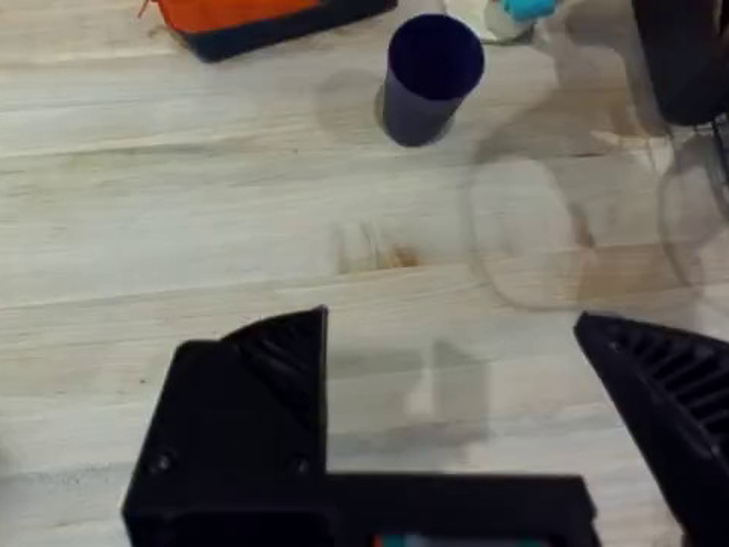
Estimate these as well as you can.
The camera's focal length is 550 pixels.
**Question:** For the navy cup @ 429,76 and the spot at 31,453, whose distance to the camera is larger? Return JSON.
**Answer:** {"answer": "navy cup @ 429,76"}

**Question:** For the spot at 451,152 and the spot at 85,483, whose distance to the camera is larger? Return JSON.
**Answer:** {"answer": "spot at 451,152"}

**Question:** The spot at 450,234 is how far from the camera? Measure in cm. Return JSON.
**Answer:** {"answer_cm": 51.4}

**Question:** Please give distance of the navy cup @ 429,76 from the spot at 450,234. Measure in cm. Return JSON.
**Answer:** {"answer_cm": 14.4}

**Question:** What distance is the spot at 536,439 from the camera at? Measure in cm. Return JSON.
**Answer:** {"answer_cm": 48.5}

